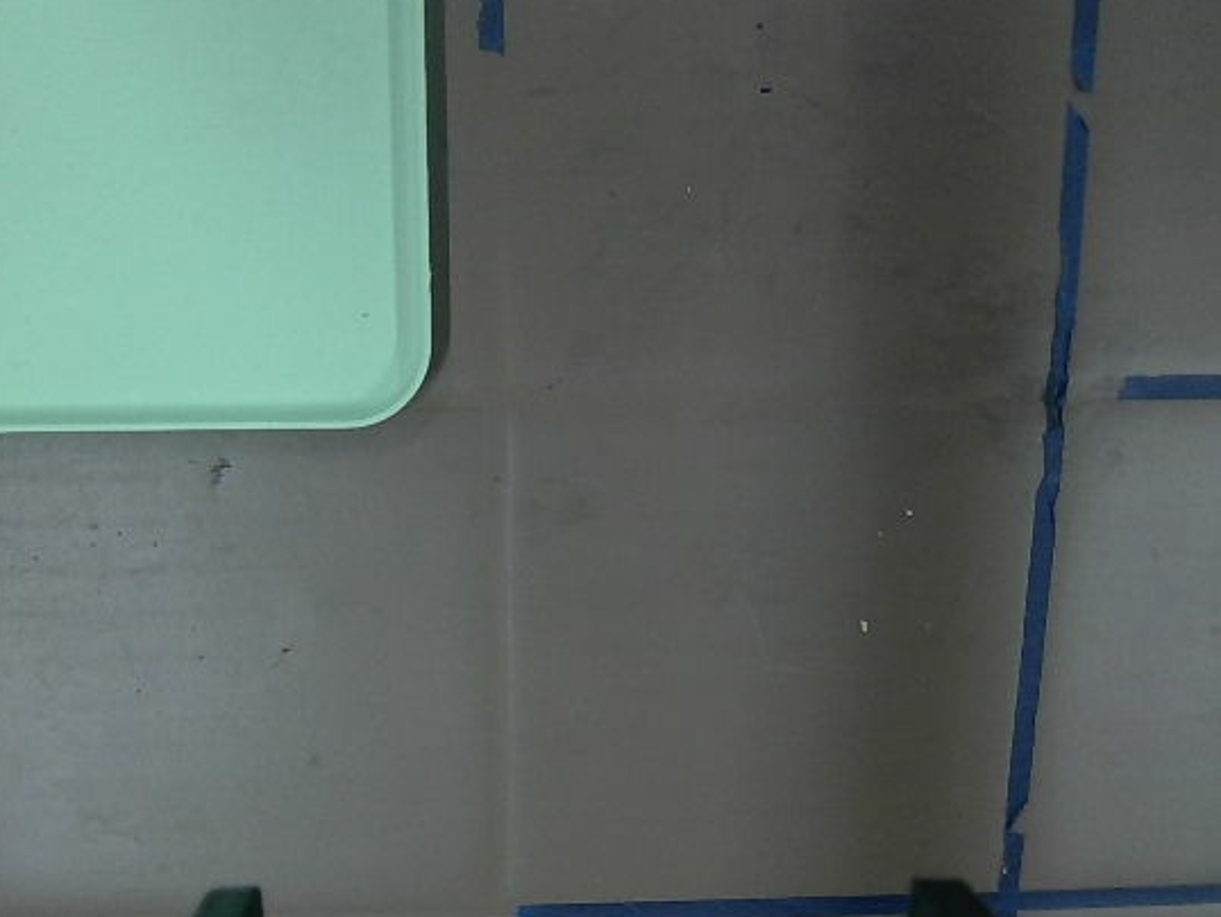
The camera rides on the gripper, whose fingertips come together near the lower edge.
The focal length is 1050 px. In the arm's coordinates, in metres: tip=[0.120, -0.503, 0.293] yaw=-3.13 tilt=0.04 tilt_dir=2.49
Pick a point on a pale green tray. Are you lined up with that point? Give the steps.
Pale green tray: at (71, 205)
Where the gripper would land: (512, 579)
Gap right in the image ~ -0.169 m
Gap up in the image ~ 0.156 m
Image right, in the arm's axes = (cos(yaw), sin(yaw)) = (cos(-3.13), sin(-3.13)) = (-1.000, -0.012)
Image up, in the arm's axes = (-sin(yaw), cos(yaw)) = (0.012, -1.000)
Move = gap right * image right + gap up * image up = -0.169 * (-1.000, -0.012) + 0.156 * (0.012, -1.000) = (0.171, -0.154) m
Target = tip + move = (0.120, -0.503) + (0.171, -0.154) = (0.291, -0.657) m
Distance to move = sqrt(0.171**2 + (-0.154)**2) = 0.230 m
Lined up (within 0.02 m)? 0.230 >= 0.02, so no
